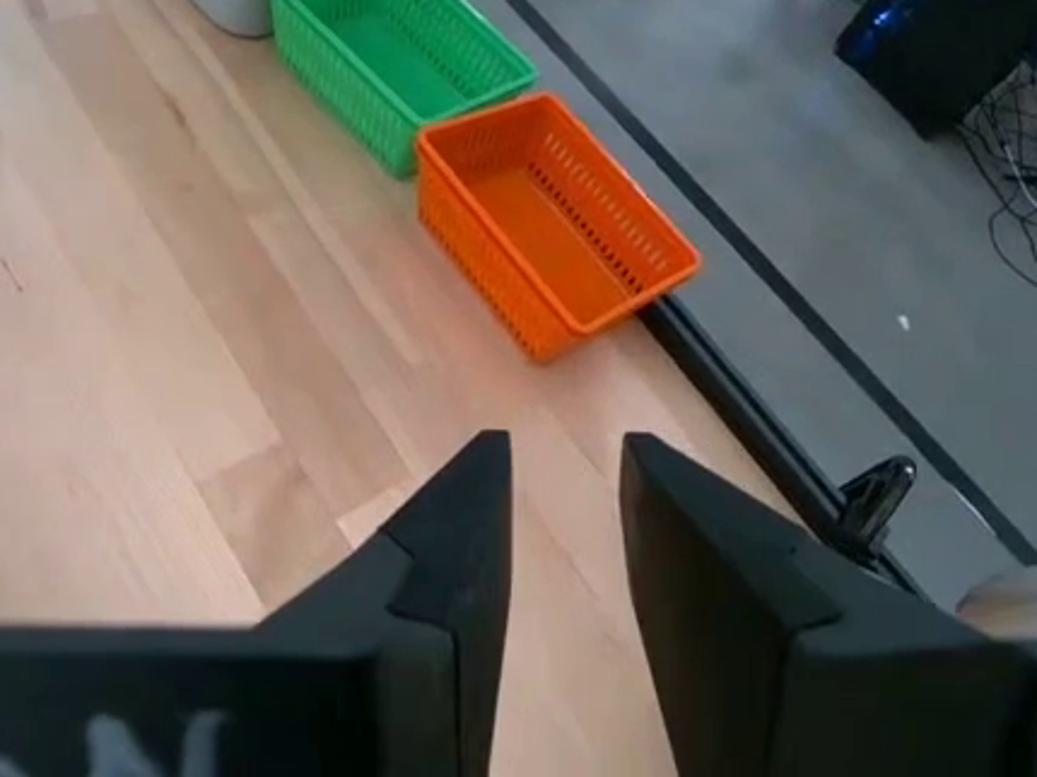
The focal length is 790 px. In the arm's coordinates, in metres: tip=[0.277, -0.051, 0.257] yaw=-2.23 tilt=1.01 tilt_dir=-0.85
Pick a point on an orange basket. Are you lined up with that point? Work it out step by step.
Orange basket: at (553, 232)
Going straight down, the gripper lands at: (328, 757)
Error right in the picture ≈ 0.109 m
Error up in the picture ≈ 0.313 m
Picture right, in the arm's axes = (cos(yaw), sin(yaw)) = (cos(-2.23), sin(-2.23)) = (-0.612, -0.790)
Picture up, in the arm's axes = (-sin(yaw), cos(yaw)) = (0.790, -0.612)
Move = error right × picture right + error up × picture up = 0.109 × (-0.612, -0.790) + 0.313 × (0.790, -0.612) = (0.181, -0.278) m
Target = tip + move = (0.277, -0.051) + (0.181, -0.278) = (0.458, -0.329) m
Distance to move = √(0.181² + (-0.278)²) = 0.332 m
Lined up (within 0.02 m)? 0.332 ≥ 0.02, so no
